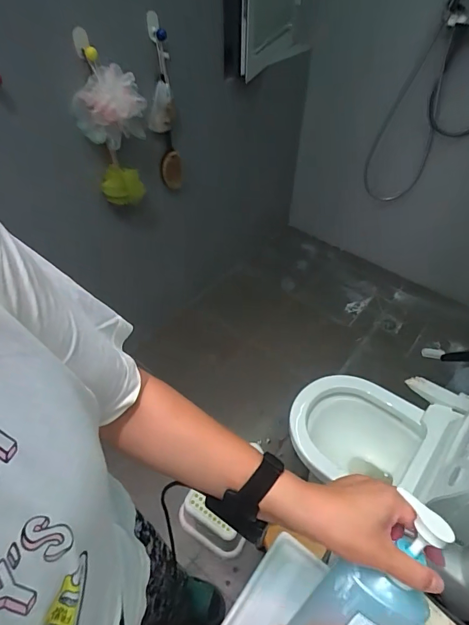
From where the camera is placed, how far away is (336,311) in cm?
202.0

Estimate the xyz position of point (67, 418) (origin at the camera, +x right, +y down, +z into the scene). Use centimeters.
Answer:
(-11.1, 7.1, 25.8)

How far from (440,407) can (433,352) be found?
0.748m

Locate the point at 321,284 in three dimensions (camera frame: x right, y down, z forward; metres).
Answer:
(0.473, -0.153, 2.111)

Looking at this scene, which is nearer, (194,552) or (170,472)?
(170,472)

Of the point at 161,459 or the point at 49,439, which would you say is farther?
the point at 161,459

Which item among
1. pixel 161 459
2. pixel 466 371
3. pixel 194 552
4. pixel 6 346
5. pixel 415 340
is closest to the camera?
pixel 6 346

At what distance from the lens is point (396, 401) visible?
1177 mm

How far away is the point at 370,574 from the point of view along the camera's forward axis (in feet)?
1.187

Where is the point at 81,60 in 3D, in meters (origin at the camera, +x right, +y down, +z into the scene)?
(-0.382, -0.632, 0.972)

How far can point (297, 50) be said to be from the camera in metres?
1.669

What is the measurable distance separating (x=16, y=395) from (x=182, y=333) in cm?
175.1

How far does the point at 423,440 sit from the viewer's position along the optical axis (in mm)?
1103

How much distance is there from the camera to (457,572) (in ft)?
2.814

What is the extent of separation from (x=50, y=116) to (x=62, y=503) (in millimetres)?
1122

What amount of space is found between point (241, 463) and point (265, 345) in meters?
1.606

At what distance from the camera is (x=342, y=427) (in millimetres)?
1195

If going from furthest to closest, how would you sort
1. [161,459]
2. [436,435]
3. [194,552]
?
[194,552] → [436,435] → [161,459]

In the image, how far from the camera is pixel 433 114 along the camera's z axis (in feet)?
5.211

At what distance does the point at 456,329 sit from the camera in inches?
73.42

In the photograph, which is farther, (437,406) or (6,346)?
(437,406)

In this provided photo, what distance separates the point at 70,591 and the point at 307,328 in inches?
70.03

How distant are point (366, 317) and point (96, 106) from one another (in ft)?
5.067
